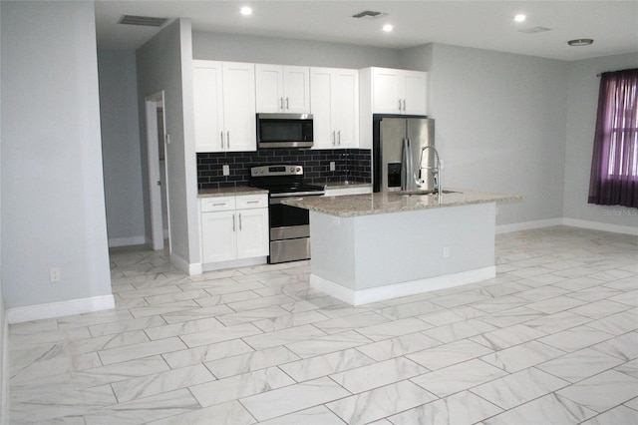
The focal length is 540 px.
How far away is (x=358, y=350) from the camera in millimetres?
3754

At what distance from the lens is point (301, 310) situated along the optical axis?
464 cm

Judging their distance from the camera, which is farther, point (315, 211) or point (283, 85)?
point (283, 85)

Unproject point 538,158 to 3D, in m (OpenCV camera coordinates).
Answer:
(3.49, -0.86, 8.63)

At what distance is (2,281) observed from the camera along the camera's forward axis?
432 centimetres

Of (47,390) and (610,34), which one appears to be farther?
(610,34)

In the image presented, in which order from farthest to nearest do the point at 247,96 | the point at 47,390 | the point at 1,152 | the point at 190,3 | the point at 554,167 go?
the point at 554,167 > the point at 247,96 > the point at 190,3 > the point at 1,152 > the point at 47,390

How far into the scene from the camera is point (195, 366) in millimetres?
3547

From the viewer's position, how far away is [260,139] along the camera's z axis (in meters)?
6.36

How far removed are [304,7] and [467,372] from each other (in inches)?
143

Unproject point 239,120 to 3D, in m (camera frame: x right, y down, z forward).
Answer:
(-0.91, -1.06, 6.24)

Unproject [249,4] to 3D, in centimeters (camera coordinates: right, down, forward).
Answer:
(-65, -195, 509)

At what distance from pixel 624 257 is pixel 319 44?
15.1ft

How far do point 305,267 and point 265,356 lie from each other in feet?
8.36

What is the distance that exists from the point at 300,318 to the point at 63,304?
2.03 meters

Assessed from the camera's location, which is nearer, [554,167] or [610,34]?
[610,34]

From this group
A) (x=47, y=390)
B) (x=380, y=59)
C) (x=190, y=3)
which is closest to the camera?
(x=47, y=390)

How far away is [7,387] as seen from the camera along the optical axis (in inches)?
127

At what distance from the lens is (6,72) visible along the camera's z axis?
4242 millimetres

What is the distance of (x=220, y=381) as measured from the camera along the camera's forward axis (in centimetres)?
332

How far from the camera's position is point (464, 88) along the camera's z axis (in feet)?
24.8

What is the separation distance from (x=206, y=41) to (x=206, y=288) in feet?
9.53

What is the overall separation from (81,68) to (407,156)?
12.9 feet
